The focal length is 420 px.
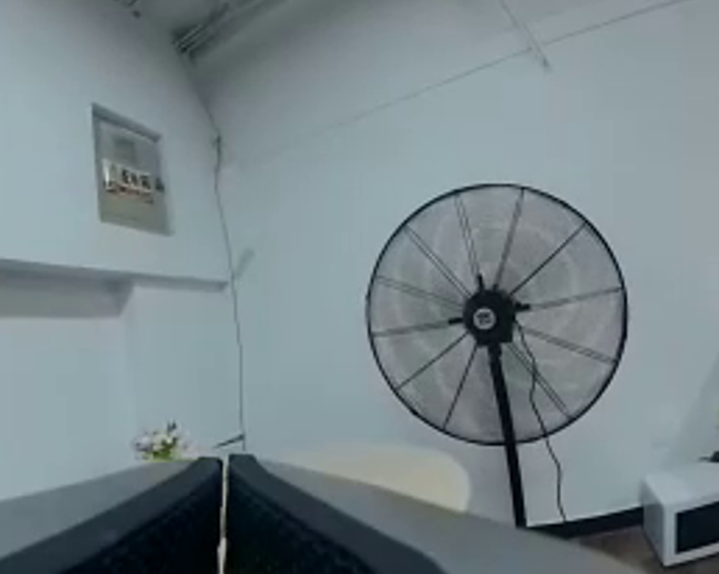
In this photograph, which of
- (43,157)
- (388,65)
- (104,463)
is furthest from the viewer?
(388,65)

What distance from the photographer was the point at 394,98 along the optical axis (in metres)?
2.099

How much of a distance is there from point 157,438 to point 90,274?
72.2 centimetres

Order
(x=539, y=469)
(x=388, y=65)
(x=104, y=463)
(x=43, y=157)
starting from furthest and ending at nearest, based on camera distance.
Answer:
(x=388, y=65) → (x=539, y=469) → (x=104, y=463) → (x=43, y=157)

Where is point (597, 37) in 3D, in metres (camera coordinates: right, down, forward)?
(1.201, -1.136, 1.818)

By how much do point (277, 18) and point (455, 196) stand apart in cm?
182.1

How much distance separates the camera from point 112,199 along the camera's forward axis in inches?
60.57

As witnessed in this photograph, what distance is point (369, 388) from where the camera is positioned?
208.8 centimetres

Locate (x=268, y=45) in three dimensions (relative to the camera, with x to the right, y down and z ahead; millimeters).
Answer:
(-489, -1475, 2307)

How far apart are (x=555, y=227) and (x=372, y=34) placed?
5.093 feet

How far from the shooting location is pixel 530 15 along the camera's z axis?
6.243 feet

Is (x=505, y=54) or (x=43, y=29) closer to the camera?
(x=43, y=29)

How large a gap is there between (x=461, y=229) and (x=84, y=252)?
130.4cm

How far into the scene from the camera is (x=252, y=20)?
2.316m

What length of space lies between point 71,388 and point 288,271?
1252mm

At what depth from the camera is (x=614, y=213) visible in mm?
1806

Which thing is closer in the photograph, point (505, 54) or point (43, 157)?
point (43, 157)

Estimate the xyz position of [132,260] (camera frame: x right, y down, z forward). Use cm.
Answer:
(-90.8, -10.1, 153.2)

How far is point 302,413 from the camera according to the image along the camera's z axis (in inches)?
85.88

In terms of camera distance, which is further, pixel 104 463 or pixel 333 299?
pixel 333 299

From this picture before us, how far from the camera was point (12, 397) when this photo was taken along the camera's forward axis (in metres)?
1.039

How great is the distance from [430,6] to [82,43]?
1787 mm

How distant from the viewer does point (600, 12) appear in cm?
180.7
